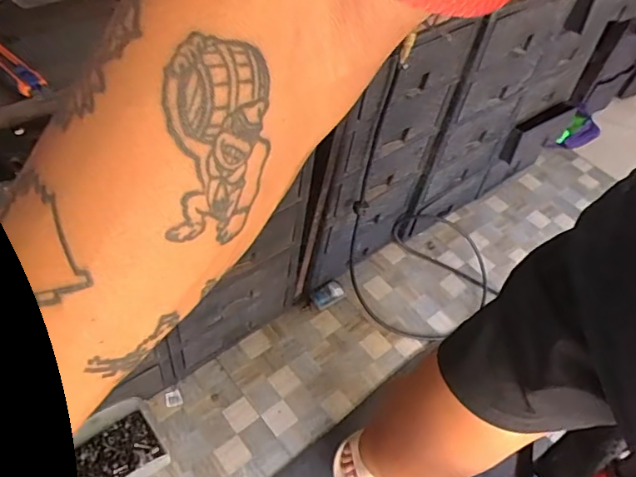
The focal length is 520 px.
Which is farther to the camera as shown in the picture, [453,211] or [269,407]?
[453,211]

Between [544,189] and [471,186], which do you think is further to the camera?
[544,189]

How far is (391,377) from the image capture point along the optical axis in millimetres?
1386

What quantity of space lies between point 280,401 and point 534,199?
4.187 feet

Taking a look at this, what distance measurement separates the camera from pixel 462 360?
514mm

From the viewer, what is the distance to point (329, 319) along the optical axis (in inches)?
57.52

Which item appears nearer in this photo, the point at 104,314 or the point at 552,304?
the point at 104,314

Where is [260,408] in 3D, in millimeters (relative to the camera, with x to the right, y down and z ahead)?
(-141, 418, 1272)

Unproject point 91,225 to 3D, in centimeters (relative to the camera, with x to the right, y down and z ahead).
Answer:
(-6.5, -0.4, 14.8)

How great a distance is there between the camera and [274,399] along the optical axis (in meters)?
1.293

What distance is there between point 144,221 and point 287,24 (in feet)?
0.224

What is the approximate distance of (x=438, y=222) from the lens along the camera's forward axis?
1.736m

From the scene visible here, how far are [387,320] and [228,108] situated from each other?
1402 millimetres

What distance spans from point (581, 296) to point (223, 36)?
381mm

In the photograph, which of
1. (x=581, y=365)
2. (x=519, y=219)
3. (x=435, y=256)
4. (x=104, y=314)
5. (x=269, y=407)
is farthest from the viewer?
(x=519, y=219)

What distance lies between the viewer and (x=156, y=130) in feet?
0.451

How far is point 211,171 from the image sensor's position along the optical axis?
14.9 cm

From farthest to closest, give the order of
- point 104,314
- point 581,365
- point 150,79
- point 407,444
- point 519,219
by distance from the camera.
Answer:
point 519,219, point 407,444, point 581,365, point 104,314, point 150,79

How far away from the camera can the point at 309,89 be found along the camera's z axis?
0.521ft

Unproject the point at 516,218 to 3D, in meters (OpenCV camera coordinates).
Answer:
(0.709, -0.072, 1.861)

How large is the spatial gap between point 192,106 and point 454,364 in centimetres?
45.0

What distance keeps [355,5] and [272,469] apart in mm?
1205

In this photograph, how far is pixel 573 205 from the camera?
1976 mm
